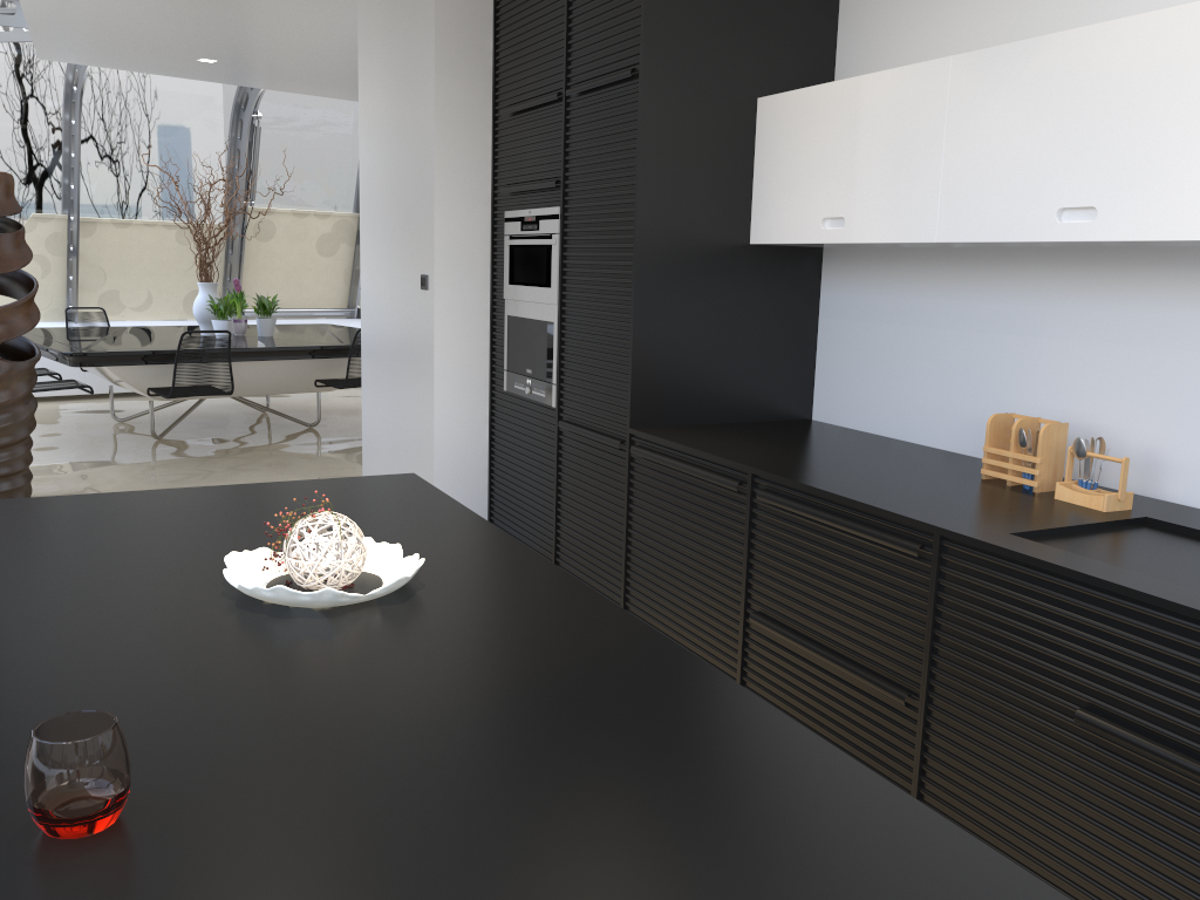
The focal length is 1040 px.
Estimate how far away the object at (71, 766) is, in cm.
104.5
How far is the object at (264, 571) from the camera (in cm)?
183.7
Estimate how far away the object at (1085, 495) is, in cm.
268.4
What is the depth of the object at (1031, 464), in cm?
284.4
